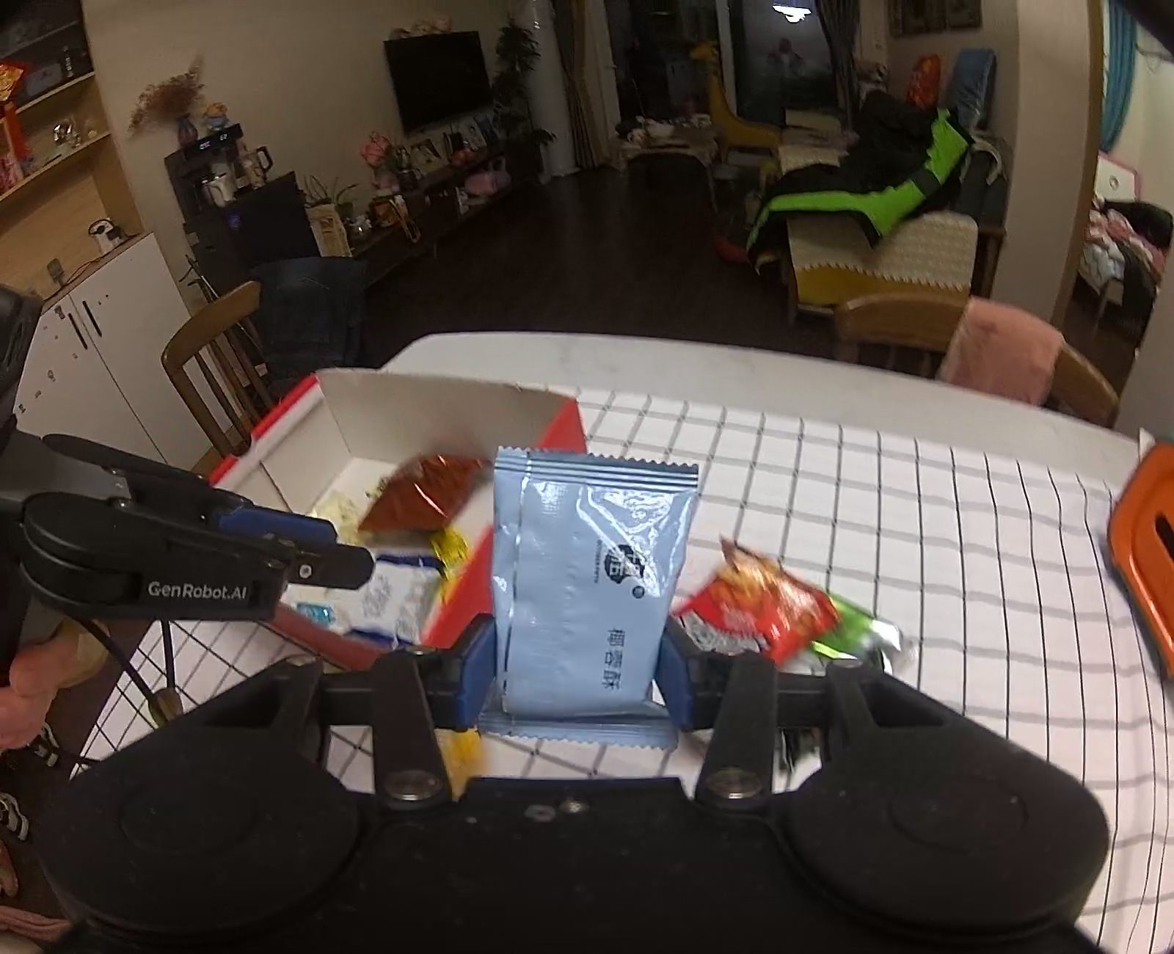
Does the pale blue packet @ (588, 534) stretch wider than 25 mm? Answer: yep
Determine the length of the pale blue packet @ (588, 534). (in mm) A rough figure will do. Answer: ~68 mm
